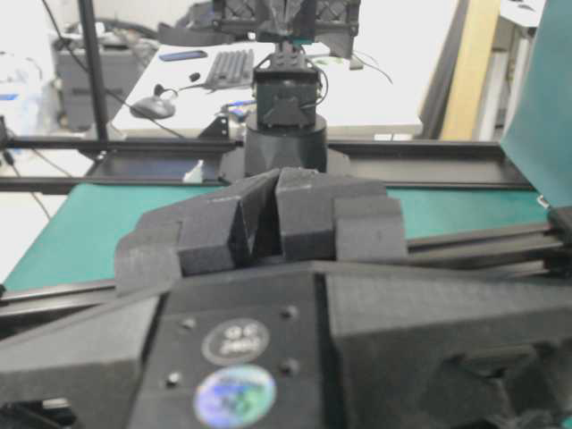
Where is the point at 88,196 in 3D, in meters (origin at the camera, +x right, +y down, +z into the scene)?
(-0.239, -0.032, 0.718)

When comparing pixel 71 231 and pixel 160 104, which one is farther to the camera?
pixel 160 104

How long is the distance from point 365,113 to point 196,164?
1.672 feet

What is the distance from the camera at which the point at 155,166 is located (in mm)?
838

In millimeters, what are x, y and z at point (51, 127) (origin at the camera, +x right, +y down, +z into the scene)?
(-1083, -446, 2722)

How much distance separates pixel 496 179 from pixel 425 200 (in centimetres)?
20.1

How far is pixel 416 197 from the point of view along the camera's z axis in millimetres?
825

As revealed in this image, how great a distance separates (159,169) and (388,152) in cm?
39.1

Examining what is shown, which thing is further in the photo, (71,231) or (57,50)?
(57,50)

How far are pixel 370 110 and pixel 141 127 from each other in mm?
515

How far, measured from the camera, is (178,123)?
1013 mm

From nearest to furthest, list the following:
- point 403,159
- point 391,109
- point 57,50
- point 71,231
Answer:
point 71,231
point 403,159
point 391,109
point 57,50

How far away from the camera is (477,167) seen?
0.98 meters

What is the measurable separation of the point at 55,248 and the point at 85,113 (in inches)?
90.84

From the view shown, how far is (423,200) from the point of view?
82.0 centimetres

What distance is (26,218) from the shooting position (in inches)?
35.19

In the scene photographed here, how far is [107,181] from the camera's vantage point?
2.465ft

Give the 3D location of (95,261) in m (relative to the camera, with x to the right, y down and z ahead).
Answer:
(-0.198, 0.041, 0.615)

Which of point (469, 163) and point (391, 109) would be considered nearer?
point (469, 163)

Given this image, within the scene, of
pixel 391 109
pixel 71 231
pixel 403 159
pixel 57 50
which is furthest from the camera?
pixel 57 50

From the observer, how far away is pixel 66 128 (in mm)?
2803

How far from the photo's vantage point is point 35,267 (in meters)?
0.59

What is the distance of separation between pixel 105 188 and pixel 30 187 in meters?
0.12
